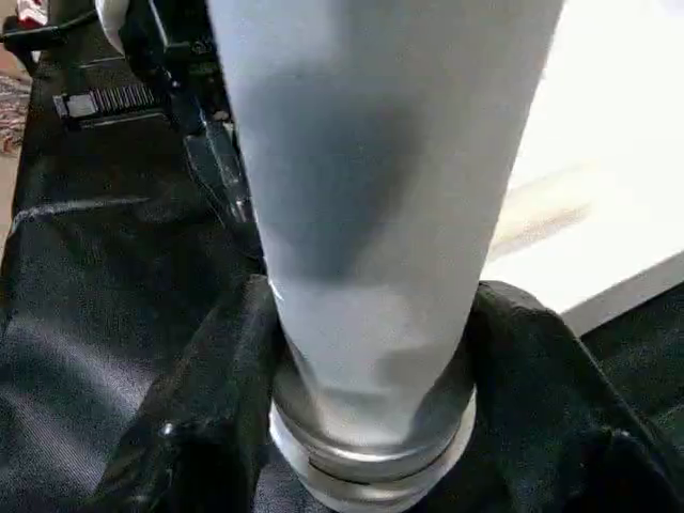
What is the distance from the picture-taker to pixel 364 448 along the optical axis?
89 mm

